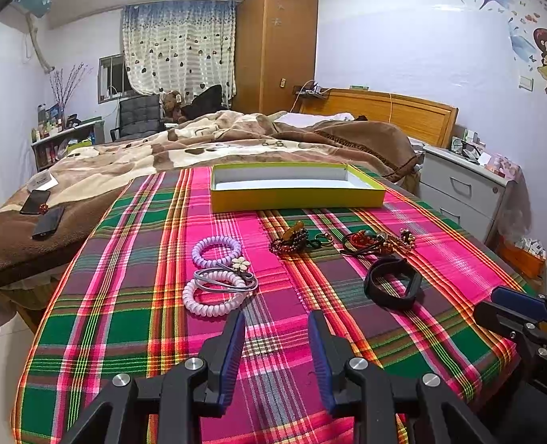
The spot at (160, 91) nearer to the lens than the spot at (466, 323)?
no

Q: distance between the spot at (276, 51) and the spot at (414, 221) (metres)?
2.17

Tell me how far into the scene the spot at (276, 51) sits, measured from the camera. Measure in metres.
1.84

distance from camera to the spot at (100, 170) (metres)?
0.73

